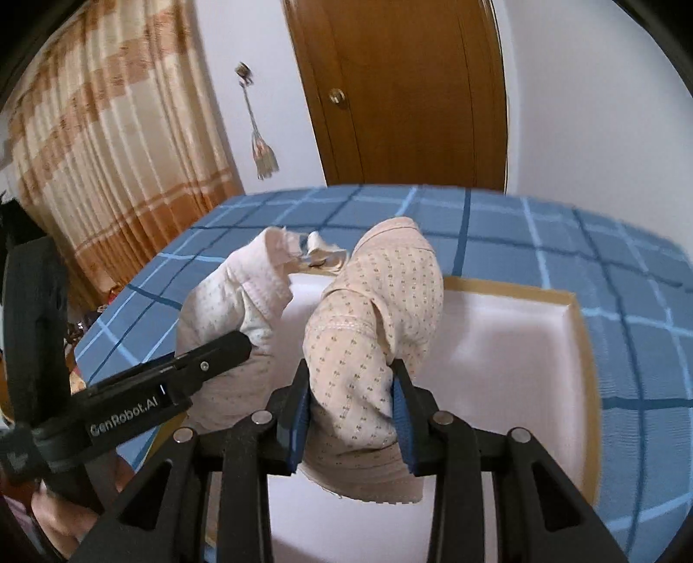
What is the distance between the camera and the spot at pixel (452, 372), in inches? roughly 7 inches
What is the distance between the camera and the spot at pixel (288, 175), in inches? roughly 47 inches
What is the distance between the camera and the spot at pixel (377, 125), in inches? roughly 38 inches
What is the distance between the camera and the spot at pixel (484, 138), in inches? roughly 35 inches
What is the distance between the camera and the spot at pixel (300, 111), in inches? roughly 38 inches
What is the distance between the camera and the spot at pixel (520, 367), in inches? roughly 6 inches
